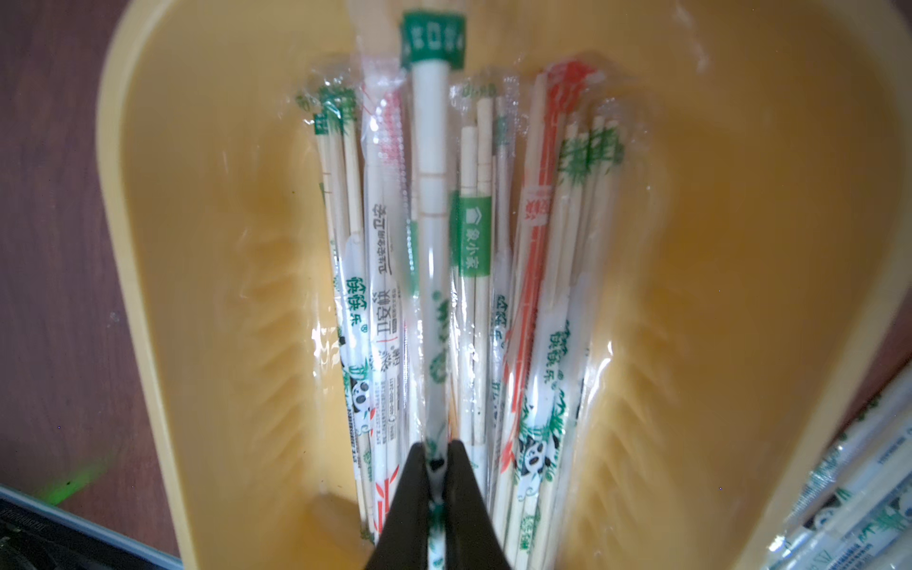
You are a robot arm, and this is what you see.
Please report the distance between the lens and the shallow yellow plastic storage box near (676, 501). No need to be exact. Answer in a sentence.
Answer: I'd say 10 centimetres.
The gripper must shift which way to line up with the shallow yellow plastic storage box near (676, 501), left or right? Tell me briefly.
Answer: Right, judging by the image.
